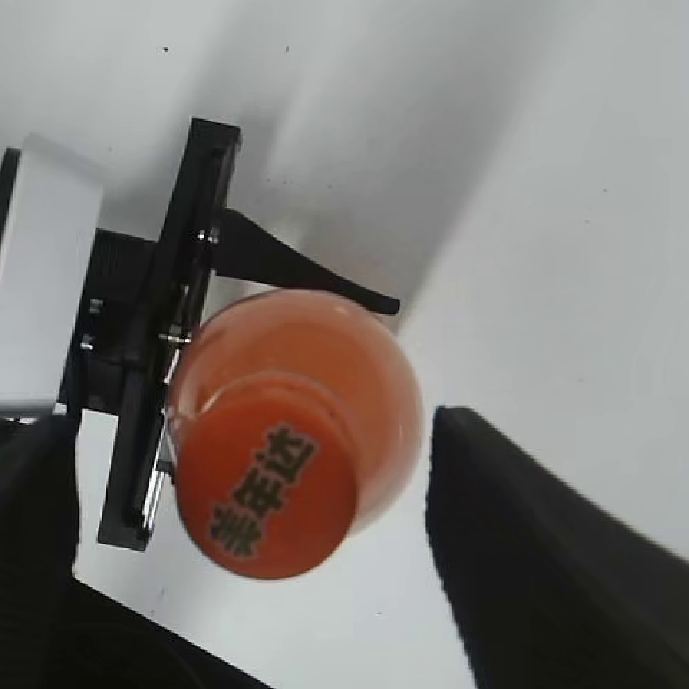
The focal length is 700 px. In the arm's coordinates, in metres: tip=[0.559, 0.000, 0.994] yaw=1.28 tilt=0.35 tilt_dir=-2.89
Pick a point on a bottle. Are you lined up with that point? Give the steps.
Bottle: pixel (294, 398)
Where the gripper would land: (255, 465)
Gap right in the picture ≈ 0.007 m
Gap up in the picture ≈ 0.014 m
Picture right, in the arm's axes = (cos(yaw), sin(yaw)) = (cos(1.28), sin(1.28)) = (0.287, 0.958)
Picture up, in the arm's axes = (-sin(yaw), cos(yaw)) = (-0.958, 0.287)
Move = gap right × picture right + gap up × picture up = 0.007 × (0.287, 0.958) + 0.014 × (-0.958, 0.287) = (-0.011, 0.011) m
New position = tip + move = (0.559, 0.000) + (-0.011, 0.011) = (0.548, 0.011) m
Length of the move = √((-0.011)² + 0.011²) = 0.016 m
Lined up (within 0.02 m)? 0.016 < 0.02, so yes
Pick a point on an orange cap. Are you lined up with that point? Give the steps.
Orange cap: pixel (266, 481)
Where the gripper would land: (255, 465)
Gap right in the picture ≈ 0.004 m
Gap up in the picture ≈ 0.002 m
Picture right, in the arm's axes = (cos(yaw), sin(yaw)) = (cos(1.28), sin(1.28)) = (0.287, 0.958)
Picture up, in the arm's axes = (-sin(yaw), cos(yaw)) = (-0.958, 0.287)
Move = gap right × picture right + gap up × picture up = 0.004 × (0.287, 0.958) + 0.002 × (-0.958, 0.287) = (-0.001, 0.004) m
New position = tip + move = (0.559, 0.000) + (-0.001, 0.004) = (0.558, 0.004) m
Length of the move = √((-0.001)² + 0.004²) = 0.004 m
Lined up (within 0.02 m)? 0.004 < 0.02, so yes
